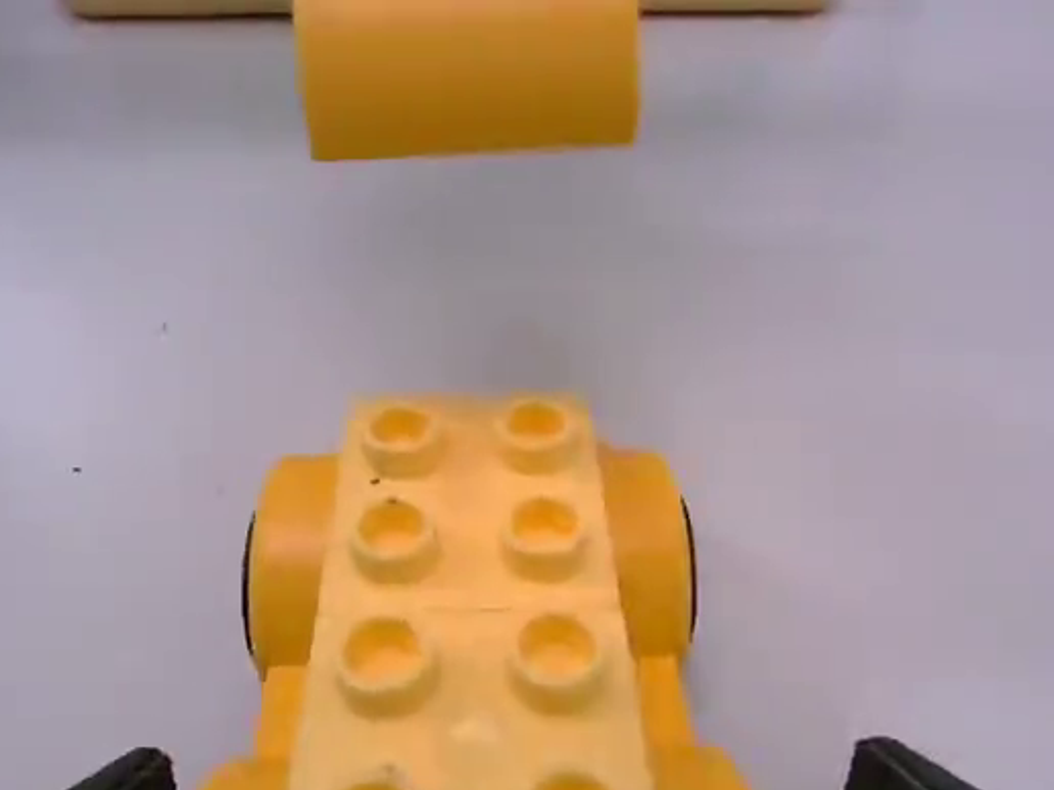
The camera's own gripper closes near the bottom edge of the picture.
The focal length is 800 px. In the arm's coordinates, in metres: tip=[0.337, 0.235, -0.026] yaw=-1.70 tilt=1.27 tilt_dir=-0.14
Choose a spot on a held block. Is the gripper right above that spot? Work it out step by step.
Held block: at (472, 762)
Going straight down, the gripper lands at: (514, 788)
Offset right in the image ~ -0.005 m
Offset up in the image ~ -0.011 m (as if seen from straight overhead; perspective puts the point's pixel above the landing spot)
Image right, in the arm's axes = (cos(yaw), sin(yaw)) = (cos(-1.70), sin(-1.70)) = (-0.129, -0.992)
Image up, in the arm's axes = (-sin(yaw), cos(yaw)) = (0.992, -0.129)
Move = offset right * image right + offset up * image up = -0.005 * (-0.129, -0.992) + (-0.011) * (0.992, -0.129) = (-0.010, 0.006) m
Target = tip + move = (0.337, 0.235) + (-0.010, 0.006) = (0.327, 0.241) m
Length of the move = sqrt((-0.010)**2 + 0.006**2) = 0.012 m
Lined up (within 0.02 m)? 0.012 < 0.02, so yes
